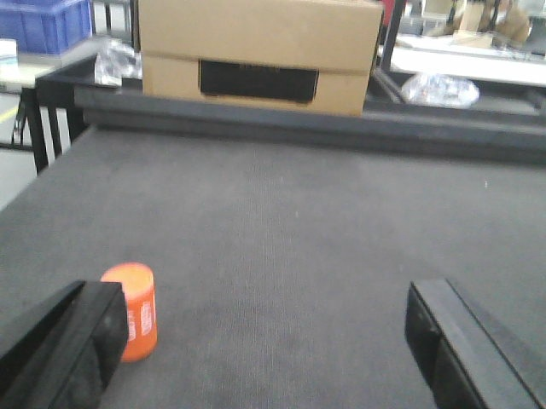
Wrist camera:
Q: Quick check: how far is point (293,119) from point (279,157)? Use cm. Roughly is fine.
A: 9 centimeters
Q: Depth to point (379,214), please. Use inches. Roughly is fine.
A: 27 inches
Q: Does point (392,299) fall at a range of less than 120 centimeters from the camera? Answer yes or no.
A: Yes
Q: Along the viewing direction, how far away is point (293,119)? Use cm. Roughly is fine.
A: 88 centimeters
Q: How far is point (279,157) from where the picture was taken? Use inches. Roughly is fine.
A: 33 inches
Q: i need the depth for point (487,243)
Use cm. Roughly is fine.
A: 65 centimeters
